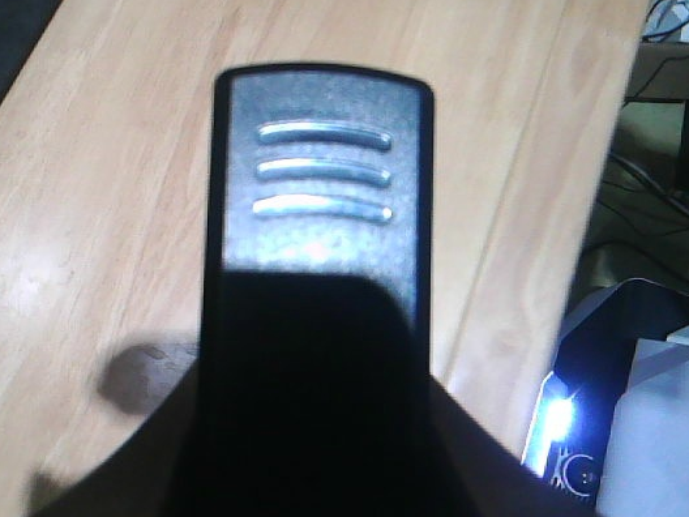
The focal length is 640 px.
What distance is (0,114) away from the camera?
1.090 ft

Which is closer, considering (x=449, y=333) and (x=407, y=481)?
(x=407, y=481)

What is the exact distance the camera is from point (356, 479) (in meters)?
0.080

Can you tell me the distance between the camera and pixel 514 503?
2.82 inches

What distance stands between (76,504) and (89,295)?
0.257 metres

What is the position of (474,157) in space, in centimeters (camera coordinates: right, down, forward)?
(6.6, -5.2, 33.4)

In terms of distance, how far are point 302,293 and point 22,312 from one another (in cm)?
26.1

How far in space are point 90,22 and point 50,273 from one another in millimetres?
144

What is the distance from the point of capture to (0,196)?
0.320 metres

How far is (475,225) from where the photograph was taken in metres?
0.325

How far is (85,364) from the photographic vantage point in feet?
0.982

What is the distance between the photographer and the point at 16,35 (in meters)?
0.329

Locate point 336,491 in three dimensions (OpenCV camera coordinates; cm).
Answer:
(-0.1, 2.9, 8.1)

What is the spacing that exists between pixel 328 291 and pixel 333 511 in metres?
0.028

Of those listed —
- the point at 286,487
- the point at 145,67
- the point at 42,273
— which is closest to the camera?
the point at 286,487

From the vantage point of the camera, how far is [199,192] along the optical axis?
323 millimetres

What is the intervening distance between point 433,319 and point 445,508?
22.9 centimetres

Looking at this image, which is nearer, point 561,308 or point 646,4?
point 561,308

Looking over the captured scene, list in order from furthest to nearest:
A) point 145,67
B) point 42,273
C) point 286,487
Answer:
1. point 145,67
2. point 42,273
3. point 286,487

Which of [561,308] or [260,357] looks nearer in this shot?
[260,357]

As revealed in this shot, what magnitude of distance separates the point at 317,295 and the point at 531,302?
245 mm

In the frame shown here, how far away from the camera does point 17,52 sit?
328 mm

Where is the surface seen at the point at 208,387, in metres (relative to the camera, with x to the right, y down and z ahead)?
(-0.019, 0.018, 0.088)
